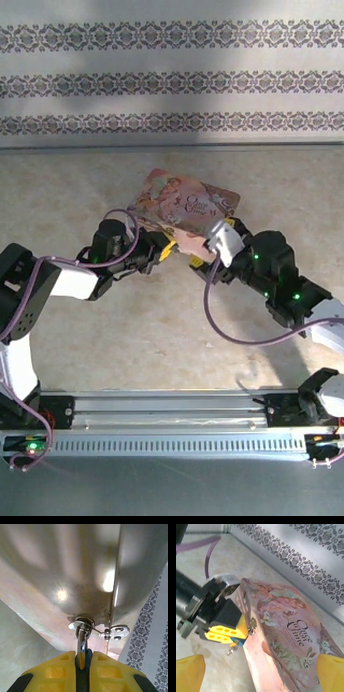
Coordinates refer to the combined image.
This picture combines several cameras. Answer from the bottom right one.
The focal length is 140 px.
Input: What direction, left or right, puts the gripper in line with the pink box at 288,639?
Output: Right
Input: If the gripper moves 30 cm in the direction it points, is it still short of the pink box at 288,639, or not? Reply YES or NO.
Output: NO
